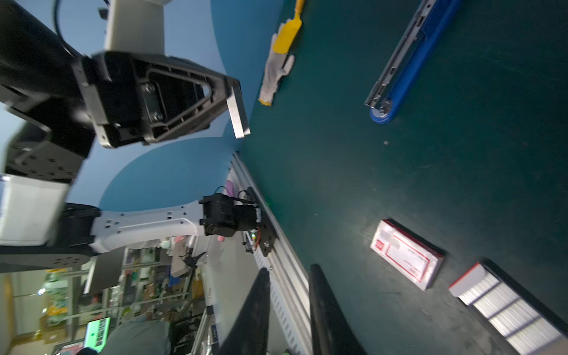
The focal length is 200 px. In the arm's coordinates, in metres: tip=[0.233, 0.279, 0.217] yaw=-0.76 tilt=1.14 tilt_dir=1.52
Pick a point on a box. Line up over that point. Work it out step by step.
Box: at (413, 258)
Spot straight below the gripper: (444, 247)
Error right in the image ≈ -0.028 m
Error up in the image ≈ -0.011 m
Image right, in the arm's axes = (cos(yaw), sin(yaw)) = (cos(-0.76), sin(-0.76)) = (0.725, -0.689)
Image up, in the arm's axes = (-sin(yaw), cos(yaw)) = (0.689, 0.725)
Move = error right × image right + error up × image up = -0.028 × (0.725, -0.689) + (-0.011) × (0.689, 0.725) = (-0.028, 0.011) m
Goal = tip + move = (0.233, 0.279) + (-0.028, 0.011) = (0.205, 0.290) m
Length of the move = √((-0.028)² + 0.011²) = 0.030 m
Lined up already (within 0.02 m)? 0.030 ≥ 0.02, so no
